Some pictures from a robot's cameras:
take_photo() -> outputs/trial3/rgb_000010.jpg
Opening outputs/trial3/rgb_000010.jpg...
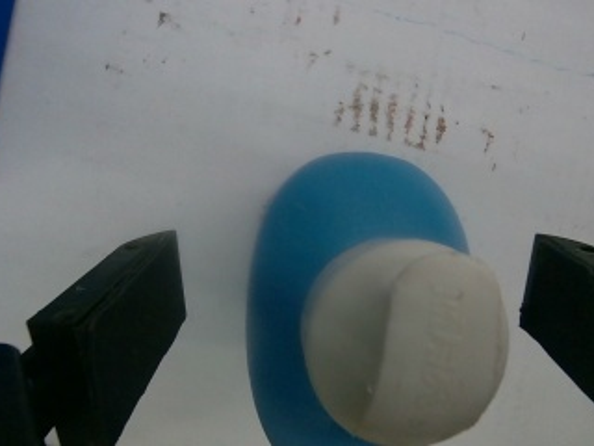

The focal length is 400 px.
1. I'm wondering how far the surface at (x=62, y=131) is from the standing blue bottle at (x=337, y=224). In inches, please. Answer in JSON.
{"value_in": 8.5}
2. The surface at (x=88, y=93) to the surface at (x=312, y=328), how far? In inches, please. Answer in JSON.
{"value_in": 9.0}
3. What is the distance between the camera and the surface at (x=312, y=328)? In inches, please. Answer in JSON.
{"value_in": 2.5}
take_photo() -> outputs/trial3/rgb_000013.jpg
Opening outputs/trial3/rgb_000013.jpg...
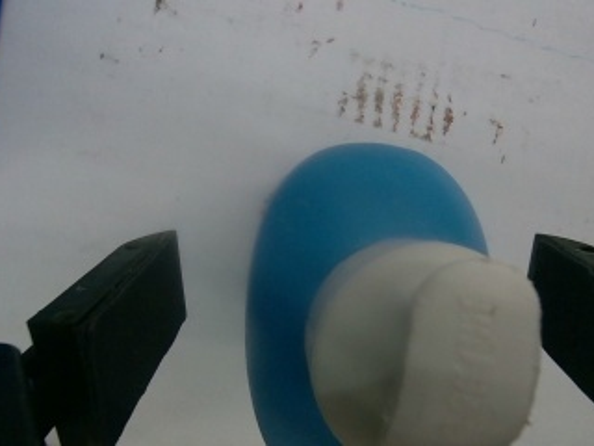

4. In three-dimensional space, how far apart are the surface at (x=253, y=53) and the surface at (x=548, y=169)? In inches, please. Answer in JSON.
{"value_in": 7.8}
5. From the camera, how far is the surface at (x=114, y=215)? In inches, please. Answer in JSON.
{"value_in": 9.1}
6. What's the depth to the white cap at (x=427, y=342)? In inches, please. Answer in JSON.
{"value_in": 1.7}
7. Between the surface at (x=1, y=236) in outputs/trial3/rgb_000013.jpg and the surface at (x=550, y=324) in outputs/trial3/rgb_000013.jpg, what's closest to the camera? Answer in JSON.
{"value": "surface at (x=550, y=324) in outputs/trial3/rgb_000013.jpg"}
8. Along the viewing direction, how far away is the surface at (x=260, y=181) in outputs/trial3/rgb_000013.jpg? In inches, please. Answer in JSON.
{"value_in": 9.3}
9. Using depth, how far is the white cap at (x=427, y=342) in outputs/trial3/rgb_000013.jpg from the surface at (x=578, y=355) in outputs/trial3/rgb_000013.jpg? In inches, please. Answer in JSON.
{"value_in": 2.2}
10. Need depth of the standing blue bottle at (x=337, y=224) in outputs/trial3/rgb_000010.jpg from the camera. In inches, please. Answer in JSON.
{"value_in": 3.1}
